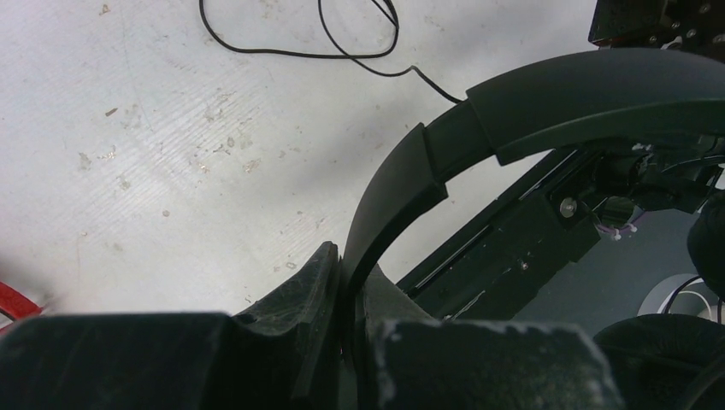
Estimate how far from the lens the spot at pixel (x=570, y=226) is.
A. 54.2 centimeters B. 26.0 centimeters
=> A
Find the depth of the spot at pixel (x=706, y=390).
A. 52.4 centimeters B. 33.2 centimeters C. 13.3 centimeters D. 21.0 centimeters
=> C
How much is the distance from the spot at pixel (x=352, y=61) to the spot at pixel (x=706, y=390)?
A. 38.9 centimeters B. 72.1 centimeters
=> A
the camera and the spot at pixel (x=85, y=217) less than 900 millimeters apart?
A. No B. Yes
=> B
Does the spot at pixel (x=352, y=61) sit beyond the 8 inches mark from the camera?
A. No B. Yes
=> B
